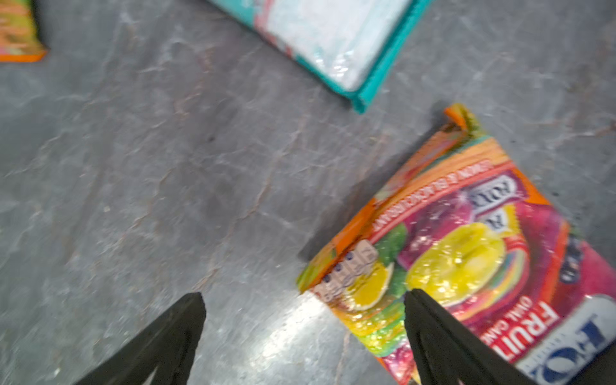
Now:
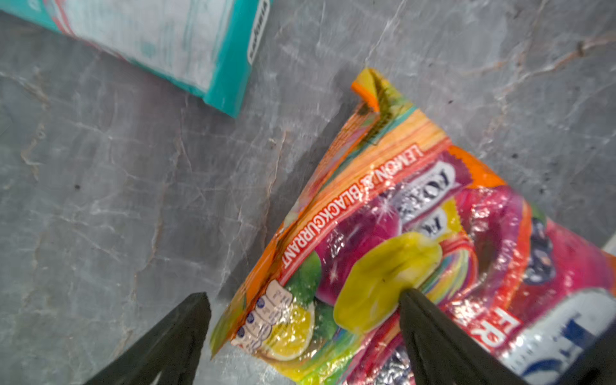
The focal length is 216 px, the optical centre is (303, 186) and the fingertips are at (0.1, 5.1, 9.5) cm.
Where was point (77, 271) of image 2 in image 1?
[188, 207]
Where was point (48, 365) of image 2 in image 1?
[136, 284]
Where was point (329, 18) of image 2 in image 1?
[435, 61]
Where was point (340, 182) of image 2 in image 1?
[430, 174]
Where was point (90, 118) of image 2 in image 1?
[238, 89]
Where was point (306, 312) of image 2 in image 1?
[384, 270]
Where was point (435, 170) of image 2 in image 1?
[500, 180]
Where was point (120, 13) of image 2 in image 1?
[307, 24]
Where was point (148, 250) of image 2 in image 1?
[252, 203]
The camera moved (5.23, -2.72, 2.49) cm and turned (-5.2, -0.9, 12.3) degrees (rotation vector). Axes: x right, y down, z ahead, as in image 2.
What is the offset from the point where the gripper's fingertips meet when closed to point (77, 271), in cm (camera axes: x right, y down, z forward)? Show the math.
Same point in image 1: (188, 207)
Lens distortion: small
Without the rotation = (188, 207) rotated by (5.2, 0.9, -12.3) degrees = (198, 211)
Shift in x = 198 − 77 = 121 px
Pixels from centre = 198 − 303 = -105 px
Depth = (focal length × move right − pixels from centre × move ahead) ÷ shift = (216 × 5.23 − (-105) × 2.49) ÷ 121 = (1129.68 − (-261.45)) ÷ 121 = 1391.13 ÷ 121 = 11.5 cm
Right of the camera ≈ -12.1 cm
Down from the camera ≈ 4.3 cm
From the fingertips = (right, down, depth) − fingertips = (-12.1, 4.3, 11.5) − (0.1, 5.1, 9.5) = (-12.2, -0.8, 2.0) cm
Between the fingers? no
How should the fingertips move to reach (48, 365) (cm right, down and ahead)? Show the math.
Same point in image 1: (136, 284)
Lens distortion: small
Without the rotation = (136, 284) rotated by (5.2, 0.9, -12.3) degrees = (169, 291)
Shift in x = 169 − 48 = 121 px
Pixels from centre = 169 − 303 = -134 px
Depth = (focal length × move right − pixels from centre × move ahead) ÷ shift = (216 × 5.23 − (-134) × 2.49) ÷ 121 = (1129.68 − (-333.66)) ÷ 121 = 1463.34 ÷ 121 = 12.1 cm
Right of the camera ≈ -14.3 cm
Down from the camera ≈ 9.4 cm
From the fingertips = (right, down, depth) − fingertips = (-14.3, 9.4, 12.1) − (0.1, 5.1, 9.5) = (-14.4, 4.3, 2.6) cm
Between the fingers? no
